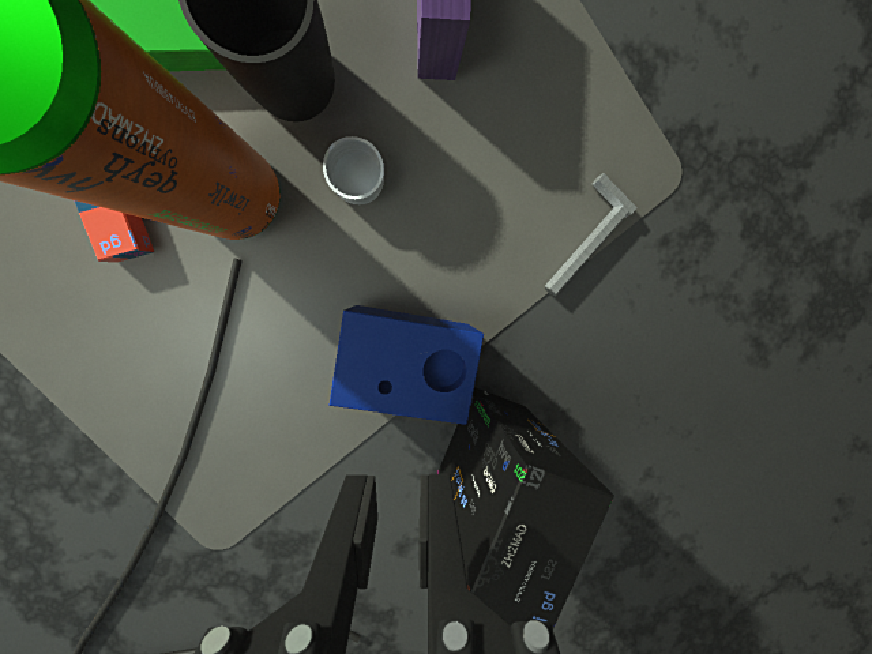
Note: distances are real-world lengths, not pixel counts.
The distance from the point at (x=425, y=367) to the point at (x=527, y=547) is 3.7 inches.
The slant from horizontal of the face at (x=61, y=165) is 90 deg.
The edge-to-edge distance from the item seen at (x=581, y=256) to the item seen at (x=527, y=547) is 2.9 inches.
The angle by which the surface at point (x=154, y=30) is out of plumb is 90 deg.
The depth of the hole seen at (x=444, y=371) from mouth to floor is 0.4 inches.
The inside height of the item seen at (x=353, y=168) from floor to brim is 0.7 inches.
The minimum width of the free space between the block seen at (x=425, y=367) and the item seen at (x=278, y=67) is 4.2 inches.
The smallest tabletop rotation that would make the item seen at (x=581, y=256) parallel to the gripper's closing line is 48 deg.
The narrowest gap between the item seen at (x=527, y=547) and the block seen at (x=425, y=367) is 0.4 inches.
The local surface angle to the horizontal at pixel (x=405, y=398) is 0 deg.
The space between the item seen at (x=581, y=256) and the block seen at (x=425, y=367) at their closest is 2.1 inches.
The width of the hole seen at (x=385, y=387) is 0.3 inches.
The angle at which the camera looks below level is 82 deg.
